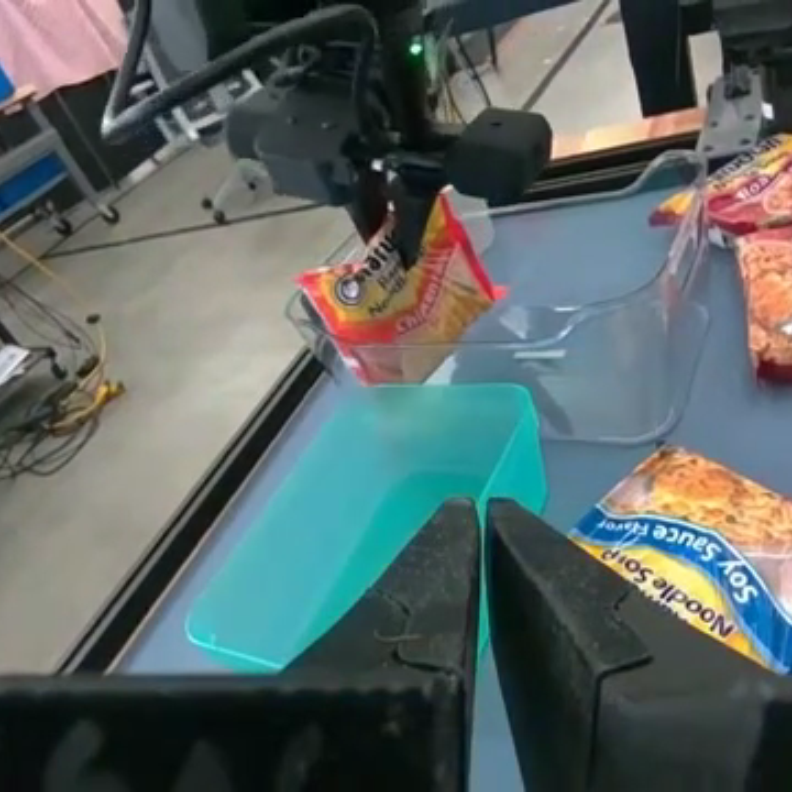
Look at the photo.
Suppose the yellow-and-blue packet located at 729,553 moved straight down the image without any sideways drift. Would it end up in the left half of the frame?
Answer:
no
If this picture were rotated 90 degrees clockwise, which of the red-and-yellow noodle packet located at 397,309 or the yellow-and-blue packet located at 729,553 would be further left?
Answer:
the yellow-and-blue packet
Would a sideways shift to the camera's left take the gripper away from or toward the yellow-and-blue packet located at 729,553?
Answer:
away from
